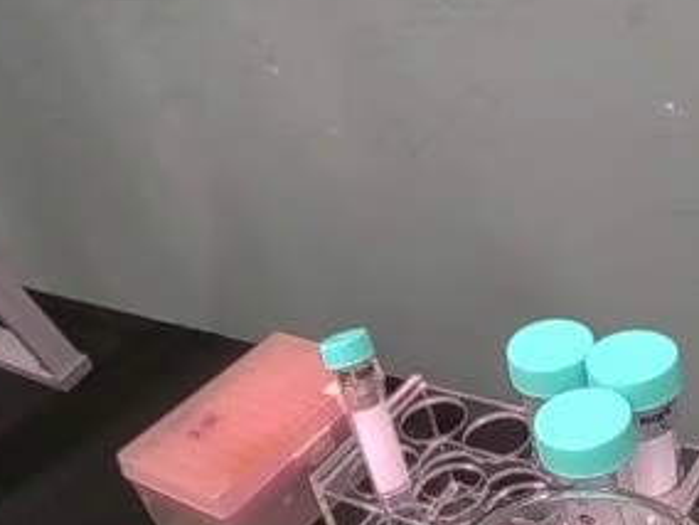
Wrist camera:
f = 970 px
Question: I need the depth offset of the surface at (313, 203) relative to the surface at (604, 407), please. Give it in millimeters. Use a full sentence.
Answer: Depth-wise, the surface at (313, 203) exceeds the surface at (604, 407) by 689 mm.

Question: Tell me: the surface at (193, 272) or the surface at (449, 287), which is nearer the camera? Use a full sentence.
Answer: Of the two, the surface at (193, 272) and the surface at (449, 287), the one nearest the camera is the surface at (449, 287).

Question: How far does the camera sit from the surface at (259, 240) (millimeters)? Use a full sentence.
Answer: In this image, the depth of the surface at (259, 240) is roughly 1108 mm.

Question: How far apart, point to point, are the surface at (193, 272) and the surface at (414, 467) (millimeters)? Use a full sentence.
Answer: Going straight from the surface at (193, 272) to the surface at (414, 467) covers 854 mm.

Question: Depth to the surface at (532, 250), please. Give it in millimeters. Use a full sentence.
Answer: From the viewpoint of this photo, the surface at (532, 250) is 839 mm away.

